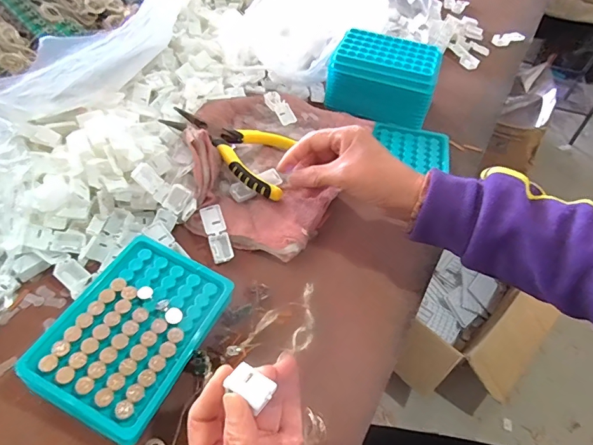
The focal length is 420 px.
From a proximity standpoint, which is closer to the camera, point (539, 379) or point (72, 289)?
point (72, 289)

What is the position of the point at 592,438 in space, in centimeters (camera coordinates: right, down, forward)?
(72.0, 52.7, 102.7)

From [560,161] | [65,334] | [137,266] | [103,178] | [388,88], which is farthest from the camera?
[560,161]

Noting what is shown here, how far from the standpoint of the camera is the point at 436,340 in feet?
3.188

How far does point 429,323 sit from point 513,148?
0.603 m

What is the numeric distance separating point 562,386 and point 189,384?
1099 millimetres

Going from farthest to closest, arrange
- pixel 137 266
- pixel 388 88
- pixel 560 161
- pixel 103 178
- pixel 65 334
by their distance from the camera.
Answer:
pixel 560 161
pixel 388 88
pixel 103 178
pixel 137 266
pixel 65 334

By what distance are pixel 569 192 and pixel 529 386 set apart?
97.2cm

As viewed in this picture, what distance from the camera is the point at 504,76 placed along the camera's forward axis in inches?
25.19

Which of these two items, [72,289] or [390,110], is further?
[390,110]

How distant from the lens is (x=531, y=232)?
0.320 meters

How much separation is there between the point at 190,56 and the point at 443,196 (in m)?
0.384

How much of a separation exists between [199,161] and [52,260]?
15.5cm

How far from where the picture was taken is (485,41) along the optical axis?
723 millimetres

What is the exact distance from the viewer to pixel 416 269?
0.409 meters

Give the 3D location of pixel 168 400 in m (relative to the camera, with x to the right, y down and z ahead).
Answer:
(-0.096, 0.133, 0.316)

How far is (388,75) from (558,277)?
11.71 inches

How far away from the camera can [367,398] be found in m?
0.325

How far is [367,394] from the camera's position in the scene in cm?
32.7

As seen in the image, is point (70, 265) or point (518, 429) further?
point (518, 429)

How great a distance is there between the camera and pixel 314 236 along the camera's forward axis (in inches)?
16.59

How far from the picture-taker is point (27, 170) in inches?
15.52

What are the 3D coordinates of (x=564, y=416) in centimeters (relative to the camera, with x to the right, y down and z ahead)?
(67.3, 48.8, 106.0)
